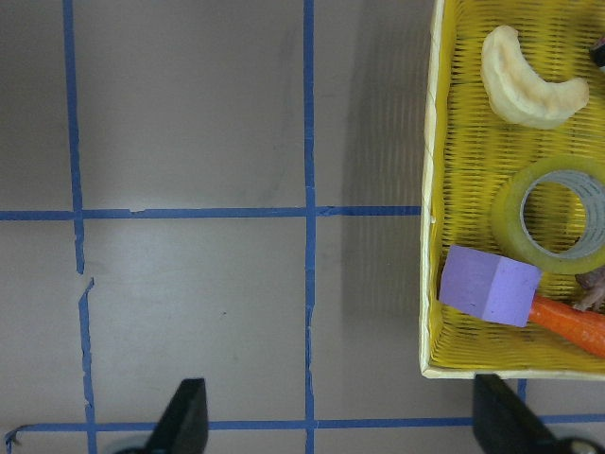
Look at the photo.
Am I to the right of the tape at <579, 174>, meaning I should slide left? no
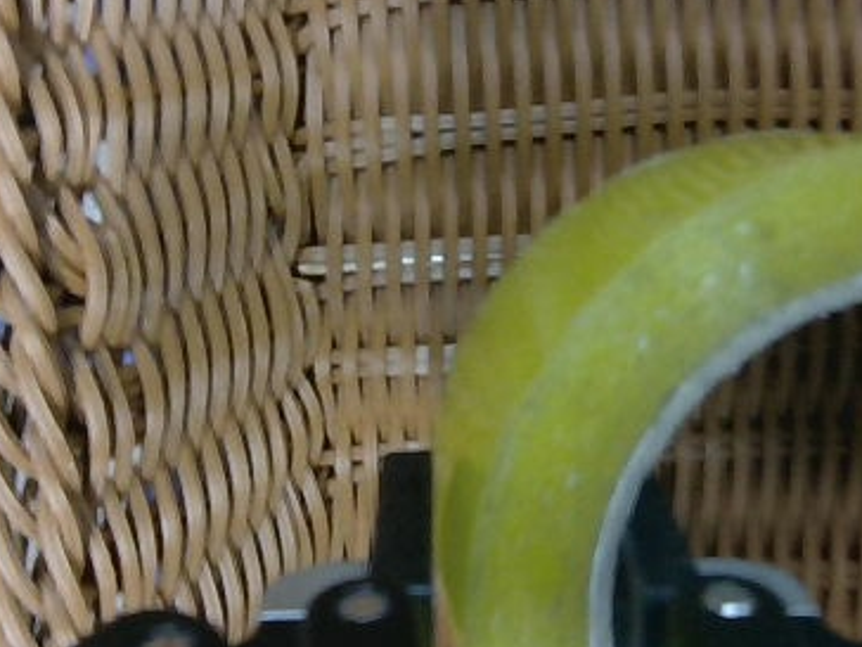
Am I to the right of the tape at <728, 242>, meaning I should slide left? no
